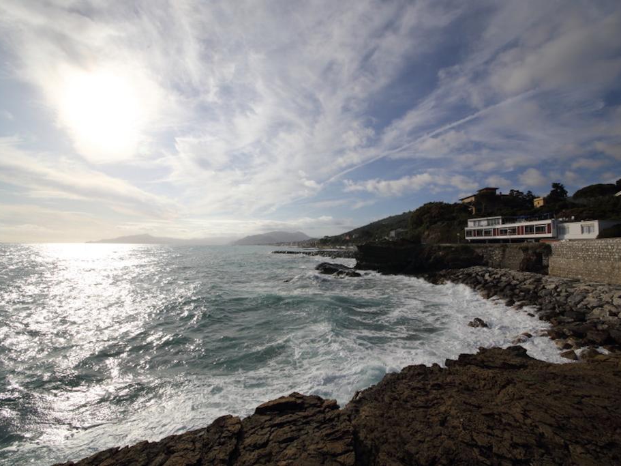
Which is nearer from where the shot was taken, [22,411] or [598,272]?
[22,411]

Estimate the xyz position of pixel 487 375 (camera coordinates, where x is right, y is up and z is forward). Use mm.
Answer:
(5192, -4213, 8210)

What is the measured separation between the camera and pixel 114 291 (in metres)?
29.7

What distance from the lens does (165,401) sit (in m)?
9.01

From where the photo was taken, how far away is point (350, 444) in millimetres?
5631

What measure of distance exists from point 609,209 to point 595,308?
43453 millimetres

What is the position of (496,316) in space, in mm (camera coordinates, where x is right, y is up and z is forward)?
(11395, -5182, 17105)

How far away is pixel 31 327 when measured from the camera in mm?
16642

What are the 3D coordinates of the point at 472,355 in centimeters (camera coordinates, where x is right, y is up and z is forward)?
(585, -445, 1006)

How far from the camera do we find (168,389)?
9.78 meters

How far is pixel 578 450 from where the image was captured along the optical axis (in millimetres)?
5261

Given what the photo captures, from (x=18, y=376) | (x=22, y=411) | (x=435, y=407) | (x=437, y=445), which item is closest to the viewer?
(x=437, y=445)

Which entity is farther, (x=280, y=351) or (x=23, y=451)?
(x=280, y=351)

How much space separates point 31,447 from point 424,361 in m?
12.3

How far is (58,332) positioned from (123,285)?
2004 cm

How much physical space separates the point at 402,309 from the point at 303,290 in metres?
11.0

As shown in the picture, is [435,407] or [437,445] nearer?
[437,445]

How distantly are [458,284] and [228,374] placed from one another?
25.9 m

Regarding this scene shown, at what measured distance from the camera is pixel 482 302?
829 inches

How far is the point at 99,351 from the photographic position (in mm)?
13182

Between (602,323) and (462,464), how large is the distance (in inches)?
552

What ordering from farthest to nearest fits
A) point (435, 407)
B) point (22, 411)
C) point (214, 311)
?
point (214, 311), point (22, 411), point (435, 407)

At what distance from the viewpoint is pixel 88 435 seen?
7.56 m
